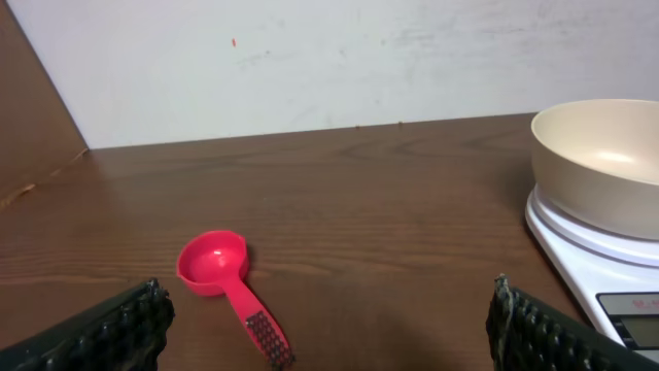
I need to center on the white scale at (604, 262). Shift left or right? Right.
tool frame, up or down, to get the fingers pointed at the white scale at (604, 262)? Down.
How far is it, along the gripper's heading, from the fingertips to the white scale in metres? 0.143 metres.
